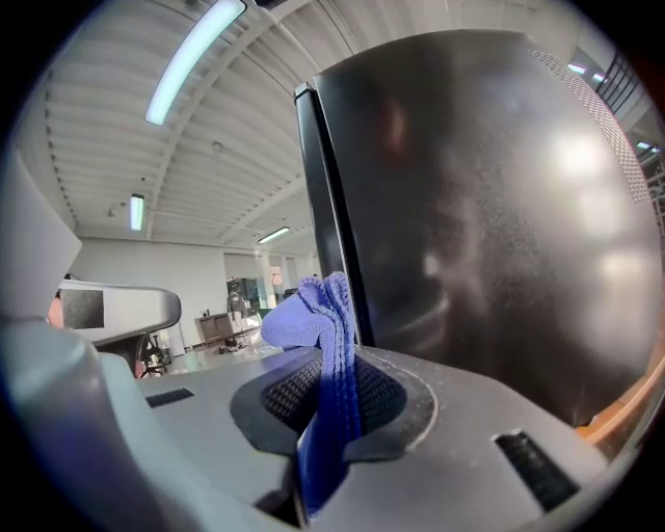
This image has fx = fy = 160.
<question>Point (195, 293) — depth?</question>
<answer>334 centimetres.</answer>
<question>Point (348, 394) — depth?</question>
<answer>7 centimetres.</answer>
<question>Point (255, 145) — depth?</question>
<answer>164 centimetres.</answer>
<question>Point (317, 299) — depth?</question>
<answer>10 centimetres.</answer>
